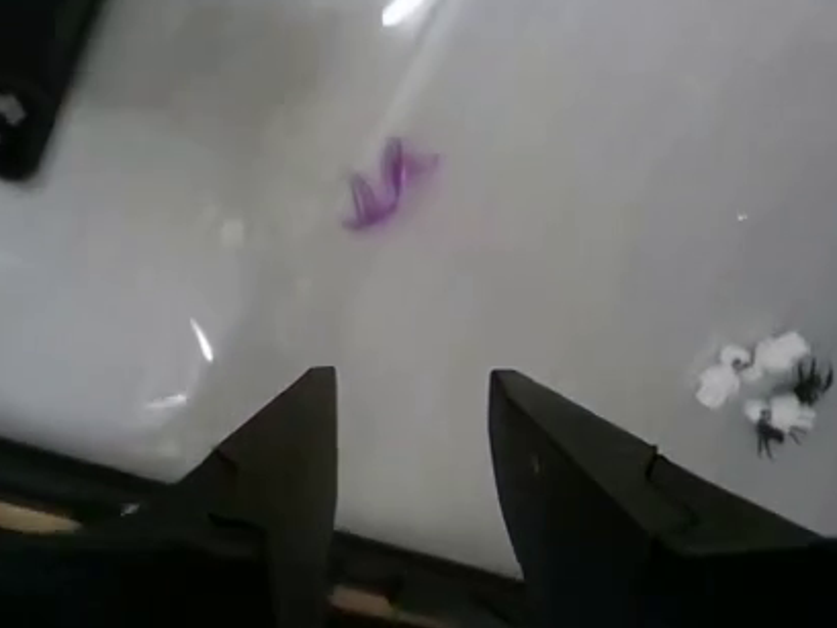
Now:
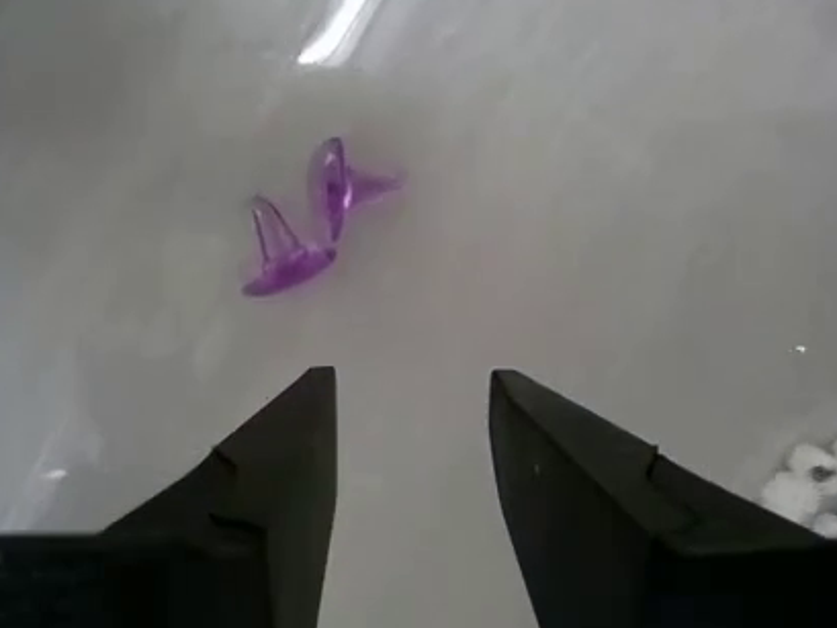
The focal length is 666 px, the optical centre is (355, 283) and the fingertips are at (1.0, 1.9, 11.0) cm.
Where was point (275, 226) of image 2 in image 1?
[363, 189]
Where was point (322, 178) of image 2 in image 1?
[388, 163]
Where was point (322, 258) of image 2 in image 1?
[389, 209]
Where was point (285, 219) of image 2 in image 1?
[369, 186]
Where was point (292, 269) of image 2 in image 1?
[373, 214]
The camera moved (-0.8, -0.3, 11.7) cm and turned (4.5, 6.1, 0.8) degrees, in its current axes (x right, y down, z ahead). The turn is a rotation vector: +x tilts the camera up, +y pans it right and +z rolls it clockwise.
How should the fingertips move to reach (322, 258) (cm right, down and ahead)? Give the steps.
Same point in image 1: (389, 209)
Lens distortion: small
With the camera's turn undone = (389, 209) rotated by (-4.5, -6.1, -0.8) degrees = (317, 262)
Disparity in x = 317 − 322 = -5 px, too small to triangulate
Depth by eye ≈ 17.2 cm
Right of the camera = (x − centre x) × depth / focal length = (322 − 355) × 17.2 / 666 = -0.9 cm
Down from the camera = (y − centre y) × depth / focal length = (258 − 283) × 17.2 / 666 = -0.6 cm
From the fingertips = (right, down, depth) − fingertips = (-0.9, -0.6, 17.2) − (1.0, 1.9, 11.0) = (-1.9, -2.5, 6.2) cm
Between the fingers? no
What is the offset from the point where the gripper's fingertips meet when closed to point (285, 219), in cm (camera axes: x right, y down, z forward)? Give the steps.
Same point in image 1: (369, 186)
Lens distortion: small, but the parallax is too slight for a reliable depth
Depth by eye ≈ 16.6 cm
Right of the camera = (x − centre x) × depth / focal length = (285 − 355) × 16.6 / 666 = -1.7 cm
Down from the camera = (y − centre y) × depth / focal length = (219 − 283) × 16.6 / 666 = -1.6 cm
From the fingertips = (right, down, depth) − fingertips = (-1.7, -1.6, 16.6) − (1.0, 1.9, 11.0) = (-2.7, -3.5, 5.6) cm
Between the fingers? no
